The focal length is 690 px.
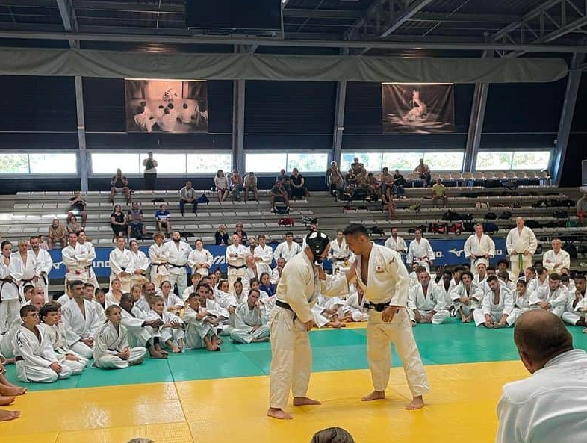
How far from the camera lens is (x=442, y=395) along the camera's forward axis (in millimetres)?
6467

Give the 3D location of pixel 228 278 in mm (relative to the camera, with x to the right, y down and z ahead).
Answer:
(-1362, 1201, 14518)

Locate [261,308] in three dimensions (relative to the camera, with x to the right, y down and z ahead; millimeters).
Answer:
(-493, 1363, 10680)

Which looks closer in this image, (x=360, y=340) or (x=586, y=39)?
(x=360, y=340)

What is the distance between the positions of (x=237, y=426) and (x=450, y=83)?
16681 mm

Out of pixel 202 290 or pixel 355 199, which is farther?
pixel 355 199

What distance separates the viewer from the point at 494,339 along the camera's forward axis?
32.8 feet

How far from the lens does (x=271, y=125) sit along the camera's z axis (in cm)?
2149

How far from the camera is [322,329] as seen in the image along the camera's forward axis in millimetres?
11428

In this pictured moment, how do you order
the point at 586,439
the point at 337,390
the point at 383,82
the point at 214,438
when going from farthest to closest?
the point at 383,82, the point at 337,390, the point at 214,438, the point at 586,439

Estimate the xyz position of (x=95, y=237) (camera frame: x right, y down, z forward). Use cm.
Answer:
(-510, 43, 1783)

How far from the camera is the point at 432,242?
17.3m

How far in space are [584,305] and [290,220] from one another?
32.1ft

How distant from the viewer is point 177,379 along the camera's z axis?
25.0ft

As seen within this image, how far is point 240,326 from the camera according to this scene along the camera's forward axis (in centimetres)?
1052

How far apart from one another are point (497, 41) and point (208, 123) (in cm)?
920

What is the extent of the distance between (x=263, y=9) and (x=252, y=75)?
7.03 m

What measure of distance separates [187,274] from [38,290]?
5.54m

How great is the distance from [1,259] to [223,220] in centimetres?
820

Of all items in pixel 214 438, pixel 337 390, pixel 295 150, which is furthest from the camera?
pixel 295 150

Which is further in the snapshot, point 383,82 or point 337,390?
point 383,82

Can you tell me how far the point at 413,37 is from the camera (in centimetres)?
2106

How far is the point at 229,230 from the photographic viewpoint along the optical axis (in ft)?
61.1
